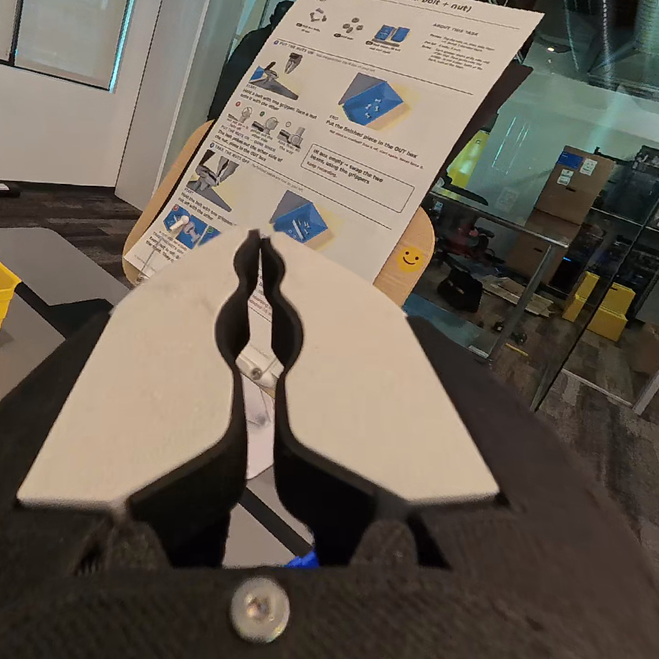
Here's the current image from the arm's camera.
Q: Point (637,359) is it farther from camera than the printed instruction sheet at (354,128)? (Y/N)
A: Y.
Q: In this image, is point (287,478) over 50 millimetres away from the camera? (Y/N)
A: Y.
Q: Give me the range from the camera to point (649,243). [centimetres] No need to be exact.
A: Approx. 533 centimetres.
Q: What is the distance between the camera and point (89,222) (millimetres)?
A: Approx. 2931 millimetres.
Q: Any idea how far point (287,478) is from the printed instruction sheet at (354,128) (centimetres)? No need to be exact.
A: Approx. 49 centimetres.
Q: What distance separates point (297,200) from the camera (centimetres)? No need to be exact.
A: Approx. 52 centimetres.
